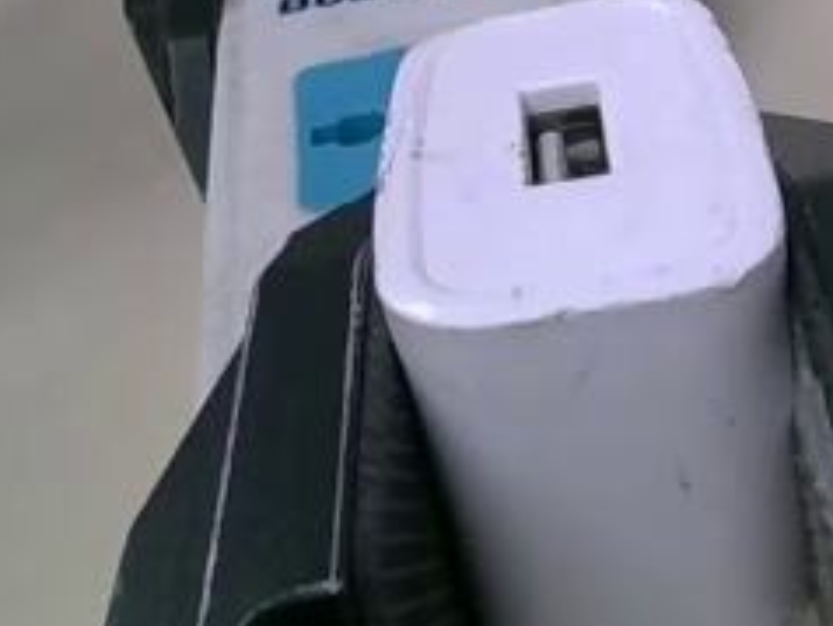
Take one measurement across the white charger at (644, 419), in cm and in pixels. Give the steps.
Real size ~ 2.0 cm
Endpoints: (437, 466), (796, 385)
Apparent size = sqrt((796 - 437)**2 + (466 - 385)**2) = 368 px
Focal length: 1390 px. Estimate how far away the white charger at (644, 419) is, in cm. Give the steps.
Depth = focal length * real size / apparent size = 1390 * 2.0 / 368 = 7.6 cm
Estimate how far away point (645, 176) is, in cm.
7.7
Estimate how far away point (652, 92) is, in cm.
8.3
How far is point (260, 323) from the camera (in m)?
0.078
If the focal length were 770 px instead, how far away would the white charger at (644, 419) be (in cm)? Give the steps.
Depth = focal length * real size / apparent size = 770 * 2.0 / 368 = 4.2 cm
